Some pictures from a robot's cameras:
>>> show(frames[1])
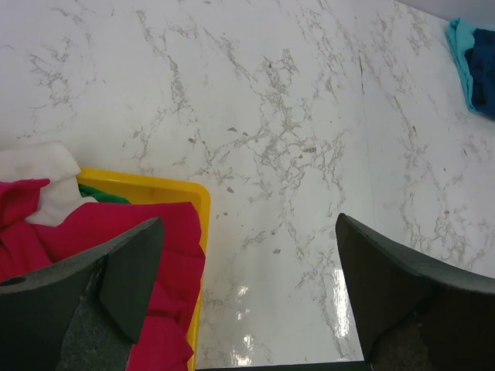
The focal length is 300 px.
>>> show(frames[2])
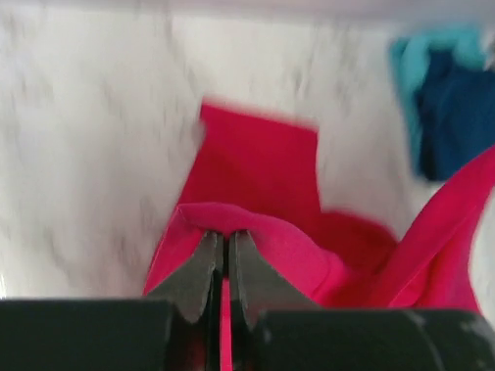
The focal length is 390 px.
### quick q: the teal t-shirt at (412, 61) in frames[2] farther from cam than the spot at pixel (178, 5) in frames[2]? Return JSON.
{"result": true}

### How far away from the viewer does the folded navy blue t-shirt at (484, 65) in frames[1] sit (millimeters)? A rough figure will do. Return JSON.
{"result_mm": 629}

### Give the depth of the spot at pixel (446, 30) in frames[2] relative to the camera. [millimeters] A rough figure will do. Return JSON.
{"result_mm": 643}

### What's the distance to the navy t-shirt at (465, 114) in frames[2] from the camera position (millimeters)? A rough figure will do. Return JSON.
{"result_mm": 604}

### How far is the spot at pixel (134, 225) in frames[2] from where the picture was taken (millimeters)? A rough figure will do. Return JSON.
{"result_mm": 417}

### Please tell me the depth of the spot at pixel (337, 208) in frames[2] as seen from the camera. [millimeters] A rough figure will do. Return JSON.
{"result_mm": 544}

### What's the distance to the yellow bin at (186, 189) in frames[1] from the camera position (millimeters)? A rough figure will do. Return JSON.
{"result_mm": 333}

